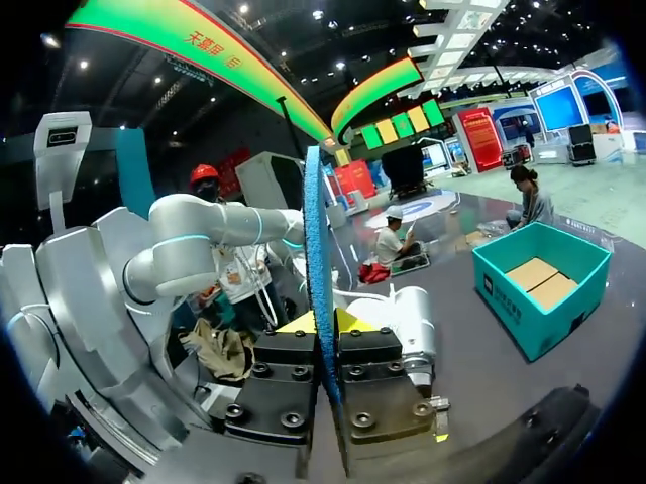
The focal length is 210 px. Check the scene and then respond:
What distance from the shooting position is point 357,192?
24.978 ft

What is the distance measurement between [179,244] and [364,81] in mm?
8118

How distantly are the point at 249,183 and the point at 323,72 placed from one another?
15.298 feet

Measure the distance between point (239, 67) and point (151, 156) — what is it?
4.562m

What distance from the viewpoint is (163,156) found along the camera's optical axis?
6.003 m

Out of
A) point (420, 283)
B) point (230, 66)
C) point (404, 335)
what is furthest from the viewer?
point (230, 66)

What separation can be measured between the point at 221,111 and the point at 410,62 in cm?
679.6

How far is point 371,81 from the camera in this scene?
6.055m

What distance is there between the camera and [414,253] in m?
2.672

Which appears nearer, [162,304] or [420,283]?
[162,304]

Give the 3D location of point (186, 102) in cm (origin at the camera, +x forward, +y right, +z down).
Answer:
(466.9, -441.9, -406.6)

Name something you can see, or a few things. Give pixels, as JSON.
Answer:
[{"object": "insole", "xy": [315, 253]}]

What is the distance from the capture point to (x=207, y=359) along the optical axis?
1046 mm

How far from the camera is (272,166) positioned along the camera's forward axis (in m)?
5.289

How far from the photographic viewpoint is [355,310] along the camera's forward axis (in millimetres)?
434

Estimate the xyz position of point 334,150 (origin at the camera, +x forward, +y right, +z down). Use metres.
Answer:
(7.918, 0.264, -3.180)

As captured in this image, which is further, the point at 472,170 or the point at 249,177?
the point at 472,170

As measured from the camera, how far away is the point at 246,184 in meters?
5.131
